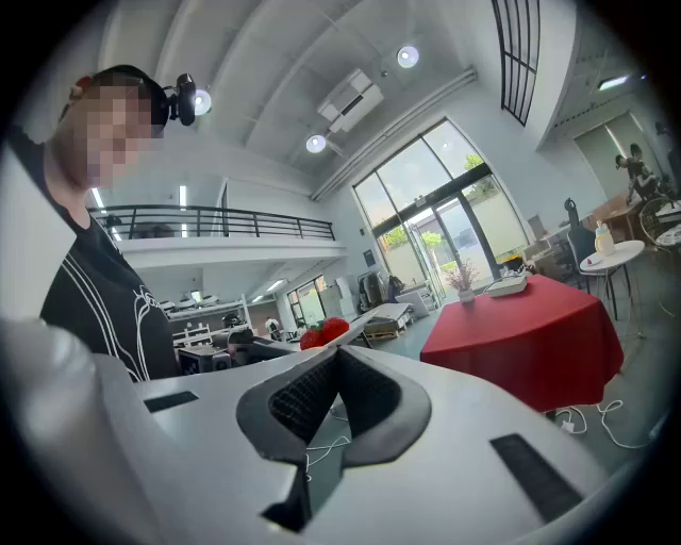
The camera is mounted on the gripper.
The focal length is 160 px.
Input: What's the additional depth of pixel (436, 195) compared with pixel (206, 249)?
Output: about 0.94 metres
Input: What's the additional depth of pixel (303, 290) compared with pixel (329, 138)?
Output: about 3.06 metres
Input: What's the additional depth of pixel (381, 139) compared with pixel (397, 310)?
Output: about 0.52 metres
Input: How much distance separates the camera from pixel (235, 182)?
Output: about 3.66 metres
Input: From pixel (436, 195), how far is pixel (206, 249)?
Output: about 5.43 metres
